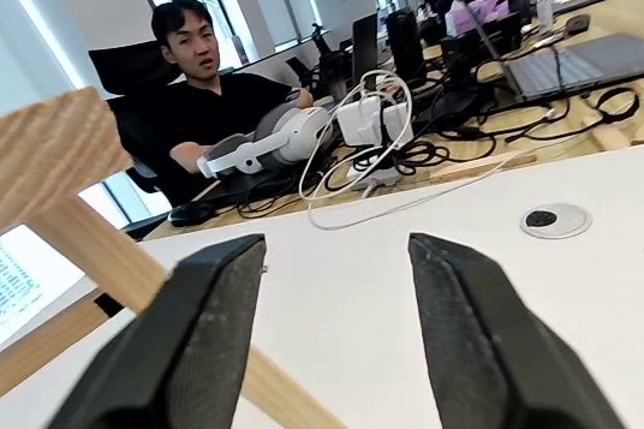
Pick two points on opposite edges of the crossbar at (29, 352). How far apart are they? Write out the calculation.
Real span ~ 1.4 cm
Endpoints: (19, 338), (40, 367)
Apparent span = sqrt((40 - 19)**2 + (367 - 338)**2) = 36 px
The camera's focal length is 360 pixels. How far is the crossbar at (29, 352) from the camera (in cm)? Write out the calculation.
Distance = focal length * real span / apparent span = 360 * 1.4 / 36 = 14.0 cm
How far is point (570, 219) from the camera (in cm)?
31.9
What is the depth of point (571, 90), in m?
0.554
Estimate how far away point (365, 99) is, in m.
0.607
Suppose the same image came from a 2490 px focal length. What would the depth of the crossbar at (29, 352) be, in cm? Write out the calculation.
Distance = focal length * real span / apparent span = 2490 * 1.4 / 36 = 96.8 cm
